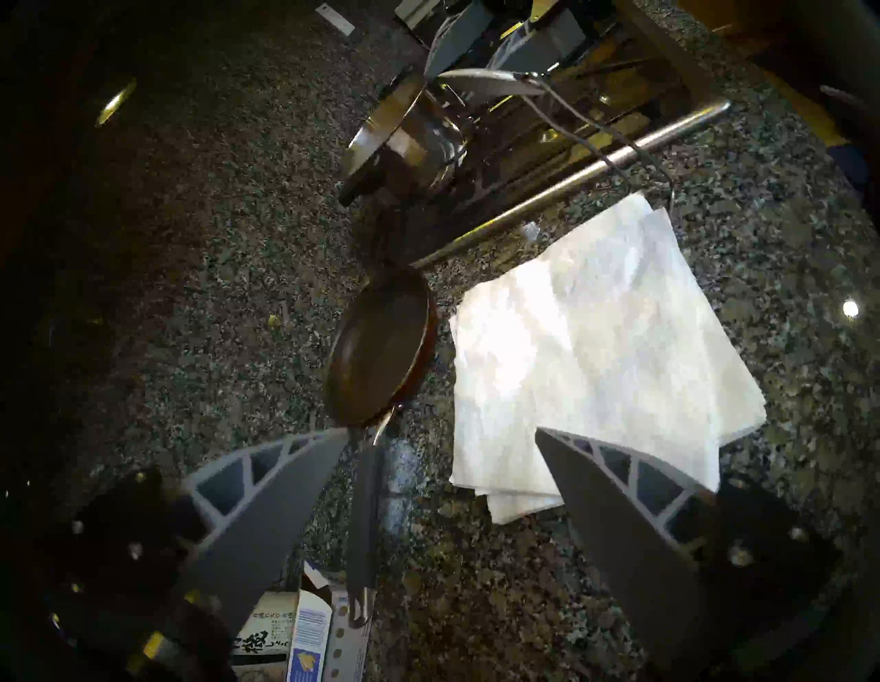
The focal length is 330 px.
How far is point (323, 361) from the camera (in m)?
0.521
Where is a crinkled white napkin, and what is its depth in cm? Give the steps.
Position in the image: (585, 342)
Opposite edges: (453, 459), (717, 318)
Size in pixels = √((717 - 453)² + (459 - 318)²) = 299 px
Real size ≈ 18.6 cm
Depth = focal length × real size / size in pixels = 330 × 18.6 / 299 = 20.5 cm
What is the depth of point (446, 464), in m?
0.303
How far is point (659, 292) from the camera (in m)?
0.177
